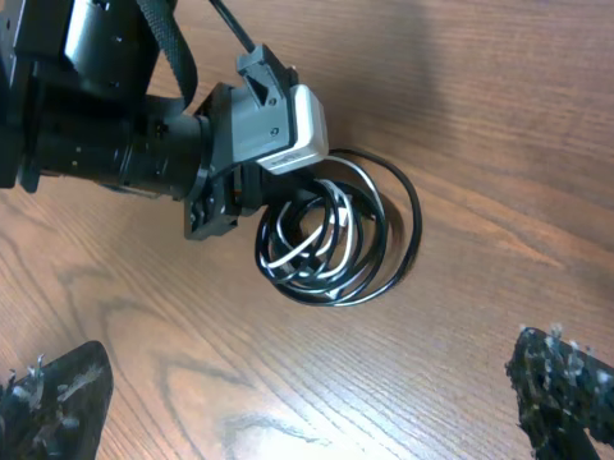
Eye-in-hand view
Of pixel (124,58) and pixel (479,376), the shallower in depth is pixel (124,58).
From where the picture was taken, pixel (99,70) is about 219 mm away.
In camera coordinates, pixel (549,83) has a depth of 310 mm.
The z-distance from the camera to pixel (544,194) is 287 mm.
